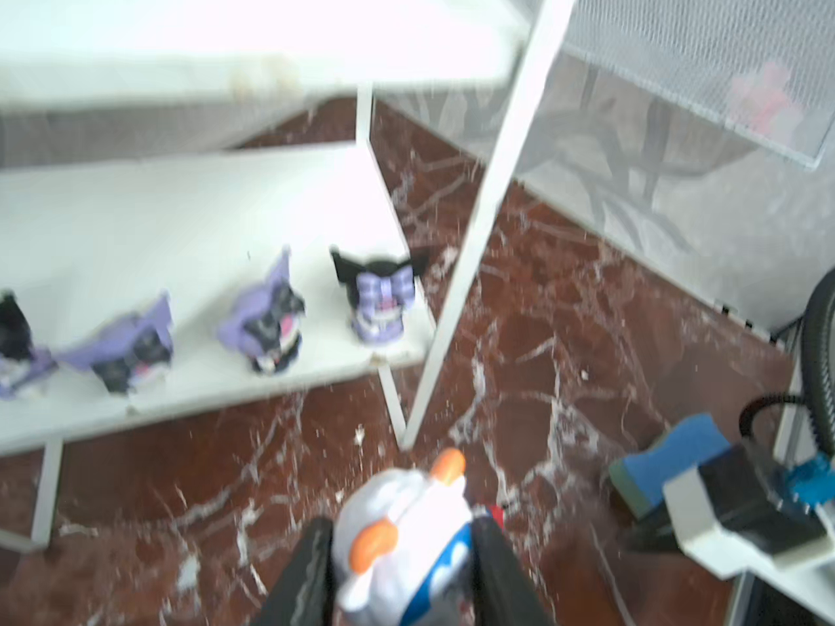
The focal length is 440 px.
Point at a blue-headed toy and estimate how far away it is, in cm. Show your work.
Location: (405, 523)
Endpoints: (335, 567), (468, 567)
Size in the image = 468 - 335 = 133 px
Physical size ≈ 2.4 cm
Depth = focal length * physical size / size in the image = 440 * 2.4 / 133 = 7.9 cm
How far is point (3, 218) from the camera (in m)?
0.29
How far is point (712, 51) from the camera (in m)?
0.46
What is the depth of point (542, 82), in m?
0.14
